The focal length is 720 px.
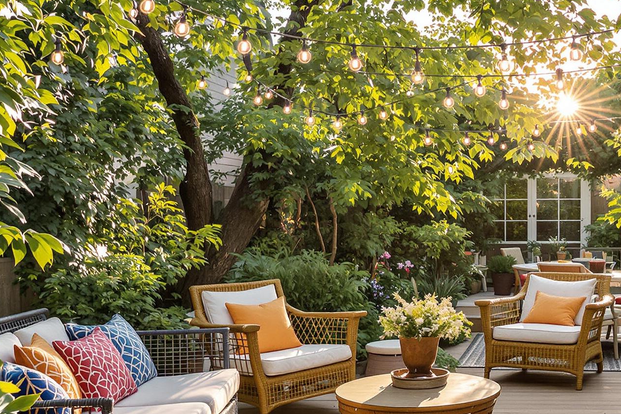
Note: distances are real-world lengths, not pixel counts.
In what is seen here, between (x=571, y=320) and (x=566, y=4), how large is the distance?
2836 mm

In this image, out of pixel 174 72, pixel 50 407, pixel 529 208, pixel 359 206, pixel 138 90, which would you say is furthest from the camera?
pixel 529 208

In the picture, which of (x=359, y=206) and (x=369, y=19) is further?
(x=359, y=206)

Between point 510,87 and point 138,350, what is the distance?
3441 millimetres

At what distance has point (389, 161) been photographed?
6360 mm

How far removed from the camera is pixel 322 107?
637cm

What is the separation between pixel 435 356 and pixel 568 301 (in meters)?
2.57

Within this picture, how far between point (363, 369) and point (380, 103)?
2456 mm

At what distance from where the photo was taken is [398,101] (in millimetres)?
5261

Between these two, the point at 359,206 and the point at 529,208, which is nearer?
the point at 359,206

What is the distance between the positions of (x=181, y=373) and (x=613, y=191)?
9351mm

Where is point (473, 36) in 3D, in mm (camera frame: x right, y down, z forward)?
(907, -943, 3919)

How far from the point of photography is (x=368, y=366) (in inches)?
232

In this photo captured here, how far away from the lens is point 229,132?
23.5 feet

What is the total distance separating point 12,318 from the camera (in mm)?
3676

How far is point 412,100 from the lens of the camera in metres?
5.23

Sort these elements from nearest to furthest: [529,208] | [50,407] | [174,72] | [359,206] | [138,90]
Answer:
[50,407]
[138,90]
[174,72]
[359,206]
[529,208]

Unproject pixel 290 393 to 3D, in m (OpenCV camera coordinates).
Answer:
(-0.12, 1.24, 4.81)

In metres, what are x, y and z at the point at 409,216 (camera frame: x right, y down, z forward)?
(1.49, 0.15, 10.65)

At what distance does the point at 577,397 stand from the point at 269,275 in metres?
2.87

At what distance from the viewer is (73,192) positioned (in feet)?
14.9

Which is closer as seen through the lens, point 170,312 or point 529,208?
point 170,312

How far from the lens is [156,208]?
5751mm
